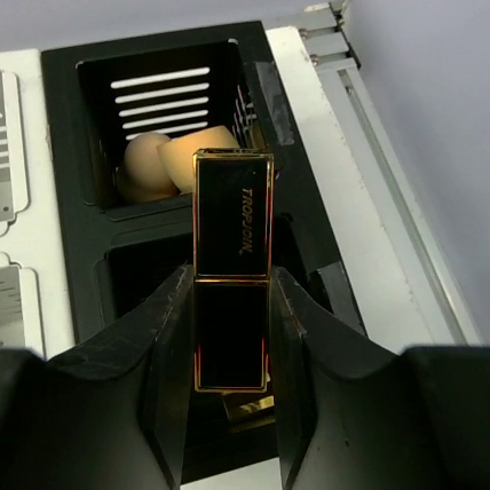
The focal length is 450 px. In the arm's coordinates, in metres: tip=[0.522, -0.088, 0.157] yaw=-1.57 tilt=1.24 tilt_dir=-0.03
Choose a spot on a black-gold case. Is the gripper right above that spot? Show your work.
Black-gold case: at (232, 250)
Where the gripper would land: (230, 276)
Error right in the image ≈ -0.001 m
Error up in the image ≈ 0.003 m
Image right, in the arm's axes = (cos(yaw), sin(yaw)) = (cos(-1.57), sin(-1.57)) = (0.001, -1.000)
Image up, in the arm's axes = (-sin(yaw), cos(yaw)) = (1.000, 0.001)
Move = error right * image right + error up * image up = -0.001 * (0.001, -1.000) + 0.003 * (1.000, 0.001) = (0.003, 0.001) m
Target = tip + move = (0.522, -0.088) + (0.003, 0.001) = (0.525, -0.087) m
Distance to move = sqrt(0.003^2 + 0.001^2) = 0.003 m
Lined up (within 0.02 m)? 0.003 < 0.02, so yes
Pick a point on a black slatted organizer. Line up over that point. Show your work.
Black slatted organizer: at (86, 181)
Where the gripper would land: (230, 276)
Error right in the image ≈ -0.057 m
Error up in the image ≈ 0.045 m
Image right, in the arm's axes = (cos(yaw), sin(yaw)) = (cos(-1.57), sin(-1.57)) = (0.001, -1.000)
Image up, in the arm's axes = (-sin(yaw), cos(yaw)) = (1.000, 0.001)
Move = error right * image right + error up * image up = -0.057 * (0.001, -1.000) + 0.045 * (1.000, 0.001) = (0.045, 0.057) m
Target = tip + move = (0.522, -0.088) + (0.045, 0.057) = (0.567, -0.031) m
Distance to move = sqrt(0.045^2 + 0.057^2) = 0.073 m
Lined up before moving (within 0.02 m)? 0.073 >= 0.02, so no
